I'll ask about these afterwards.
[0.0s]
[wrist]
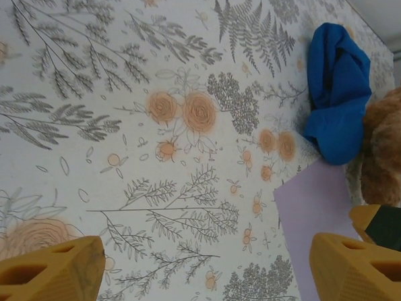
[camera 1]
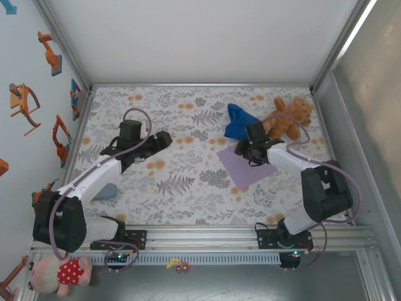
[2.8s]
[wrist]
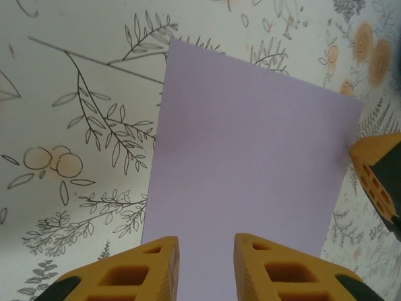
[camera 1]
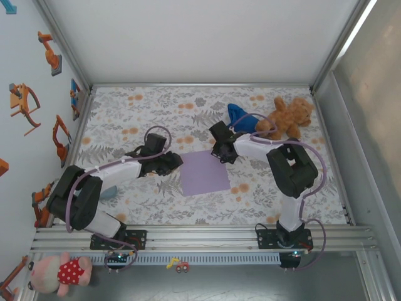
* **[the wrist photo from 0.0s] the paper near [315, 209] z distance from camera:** 0.382 meters
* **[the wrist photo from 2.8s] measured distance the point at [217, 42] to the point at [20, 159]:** 0.092 meters
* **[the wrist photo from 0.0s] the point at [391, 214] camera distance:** 0.292 meters
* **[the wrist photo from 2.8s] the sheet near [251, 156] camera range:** 0.156 meters
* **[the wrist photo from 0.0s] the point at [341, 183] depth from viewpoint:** 0.439 meters
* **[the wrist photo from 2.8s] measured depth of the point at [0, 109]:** 0.081 meters
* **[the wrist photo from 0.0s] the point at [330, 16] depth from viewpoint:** 0.468 meters
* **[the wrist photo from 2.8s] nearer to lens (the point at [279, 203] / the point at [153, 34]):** the point at [153, 34]
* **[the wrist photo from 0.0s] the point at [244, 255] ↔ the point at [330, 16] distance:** 0.438 meters
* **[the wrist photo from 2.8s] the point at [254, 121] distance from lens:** 0.150 meters
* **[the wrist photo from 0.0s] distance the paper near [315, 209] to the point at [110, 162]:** 0.305 meters
